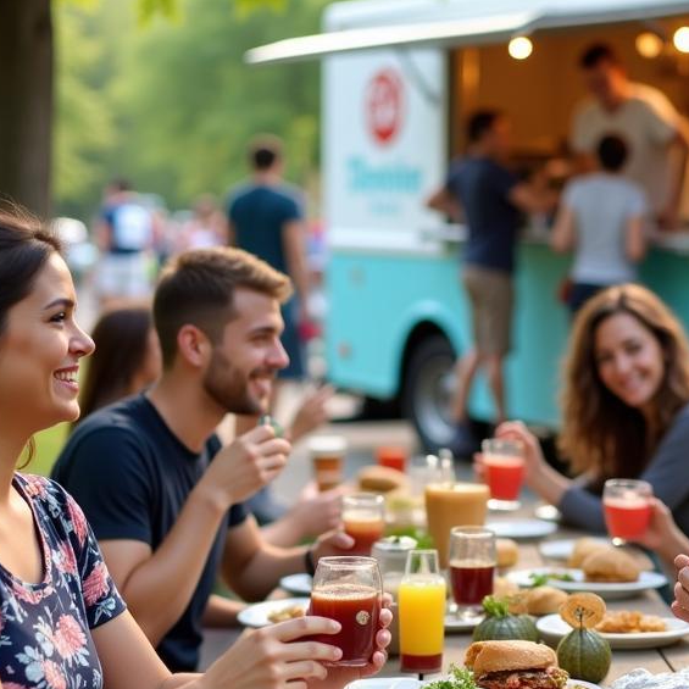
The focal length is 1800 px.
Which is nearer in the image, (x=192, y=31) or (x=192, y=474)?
(x=192, y=474)

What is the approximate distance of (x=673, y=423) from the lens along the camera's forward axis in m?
5.70

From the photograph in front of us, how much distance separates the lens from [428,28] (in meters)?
12.0

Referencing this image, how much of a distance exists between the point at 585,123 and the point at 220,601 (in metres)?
7.91

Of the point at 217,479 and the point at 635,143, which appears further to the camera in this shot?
the point at 635,143

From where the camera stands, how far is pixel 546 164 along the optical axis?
13.8 m

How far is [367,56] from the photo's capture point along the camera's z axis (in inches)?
568

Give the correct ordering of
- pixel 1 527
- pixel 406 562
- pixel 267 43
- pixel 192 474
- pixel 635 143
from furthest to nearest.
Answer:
pixel 267 43, pixel 635 143, pixel 192 474, pixel 406 562, pixel 1 527

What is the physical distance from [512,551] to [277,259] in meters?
8.46

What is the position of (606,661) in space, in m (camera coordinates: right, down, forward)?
(0.51, 0.62, 3.49)

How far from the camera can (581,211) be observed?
1105 cm

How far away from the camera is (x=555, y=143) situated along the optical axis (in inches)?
569

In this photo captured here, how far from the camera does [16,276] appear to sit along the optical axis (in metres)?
3.00

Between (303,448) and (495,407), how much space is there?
7.78 ft

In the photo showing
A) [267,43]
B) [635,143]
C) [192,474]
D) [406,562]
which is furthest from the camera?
[267,43]

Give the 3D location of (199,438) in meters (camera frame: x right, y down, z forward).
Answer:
(-0.37, 0.24, 4.67)

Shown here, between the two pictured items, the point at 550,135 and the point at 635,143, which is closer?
the point at 635,143

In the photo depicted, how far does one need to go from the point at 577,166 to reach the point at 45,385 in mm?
9786

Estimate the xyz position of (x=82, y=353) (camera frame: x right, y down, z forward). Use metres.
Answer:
(-0.45, 0.01, 3.14)

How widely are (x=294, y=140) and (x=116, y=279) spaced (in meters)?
24.4

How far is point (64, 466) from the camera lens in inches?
173

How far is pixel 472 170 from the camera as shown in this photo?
12260mm

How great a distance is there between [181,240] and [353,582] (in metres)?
28.4
